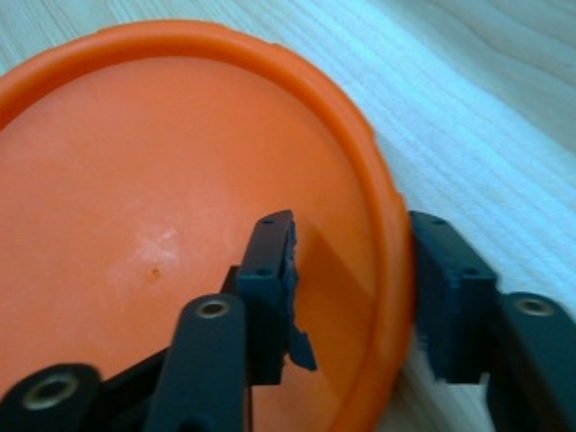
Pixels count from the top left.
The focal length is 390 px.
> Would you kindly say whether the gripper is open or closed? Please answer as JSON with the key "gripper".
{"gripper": "open"}
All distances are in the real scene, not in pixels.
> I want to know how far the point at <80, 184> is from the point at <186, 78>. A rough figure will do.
Approx. 5 cm
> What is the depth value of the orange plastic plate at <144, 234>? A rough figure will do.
Approx. 11 cm
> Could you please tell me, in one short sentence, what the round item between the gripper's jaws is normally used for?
It looks like a plate or shallow dish, which is normally used for holding or serving food.
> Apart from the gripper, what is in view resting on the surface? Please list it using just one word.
Plate
